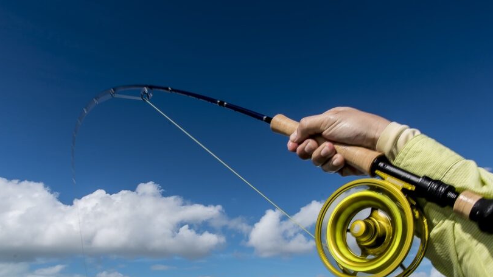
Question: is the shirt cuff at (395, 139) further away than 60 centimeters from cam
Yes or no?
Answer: Yes.

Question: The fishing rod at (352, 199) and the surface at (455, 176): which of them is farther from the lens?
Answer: The fishing rod at (352, 199) is deeper.

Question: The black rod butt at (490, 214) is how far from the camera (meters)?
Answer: The black rod butt at (490, 214) sits about 0.685 meters away.

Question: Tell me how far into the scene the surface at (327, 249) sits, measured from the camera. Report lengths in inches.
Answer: 36.4 inches.

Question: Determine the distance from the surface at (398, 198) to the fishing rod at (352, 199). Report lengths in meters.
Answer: They're about 0.104 meters apart.

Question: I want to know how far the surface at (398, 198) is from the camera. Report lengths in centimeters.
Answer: The depth is 83.2 centimeters.

